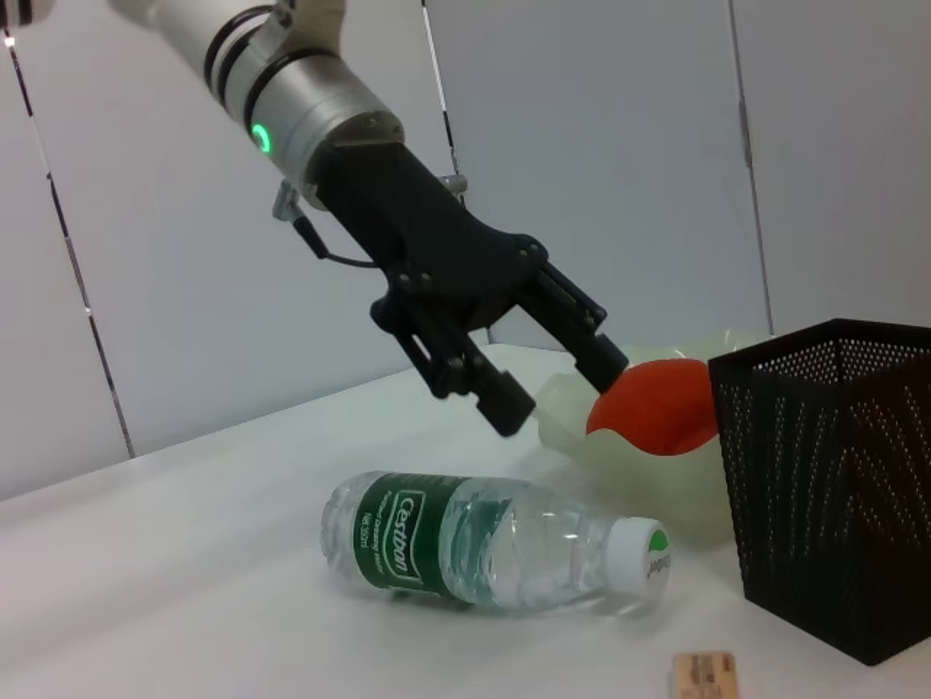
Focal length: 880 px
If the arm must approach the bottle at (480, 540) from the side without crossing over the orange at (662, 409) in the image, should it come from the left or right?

Left

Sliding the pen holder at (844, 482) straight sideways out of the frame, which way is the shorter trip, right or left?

Right

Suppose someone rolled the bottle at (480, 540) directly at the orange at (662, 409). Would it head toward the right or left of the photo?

Right

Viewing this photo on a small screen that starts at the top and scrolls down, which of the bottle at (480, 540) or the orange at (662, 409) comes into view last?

The bottle

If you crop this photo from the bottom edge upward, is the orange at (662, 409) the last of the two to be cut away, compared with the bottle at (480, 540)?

Yes

